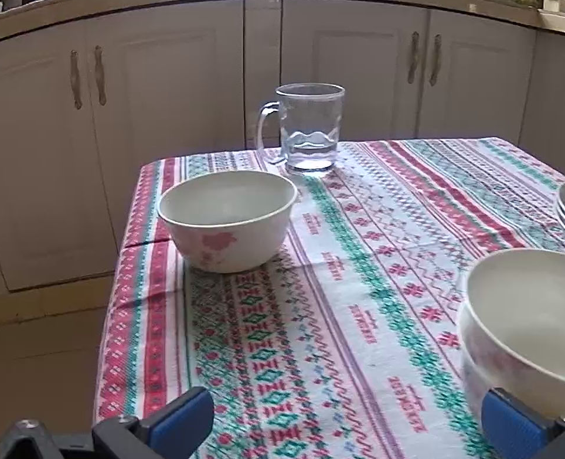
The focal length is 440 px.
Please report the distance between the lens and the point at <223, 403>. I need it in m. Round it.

0.22 meters

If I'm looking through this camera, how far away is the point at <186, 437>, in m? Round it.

0.11 meters

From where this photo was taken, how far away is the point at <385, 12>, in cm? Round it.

97 centimeters

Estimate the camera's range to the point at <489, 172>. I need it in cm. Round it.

52 centimeters

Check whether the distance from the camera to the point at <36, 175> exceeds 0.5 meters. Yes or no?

yes

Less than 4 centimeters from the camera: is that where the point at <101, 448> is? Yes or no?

no

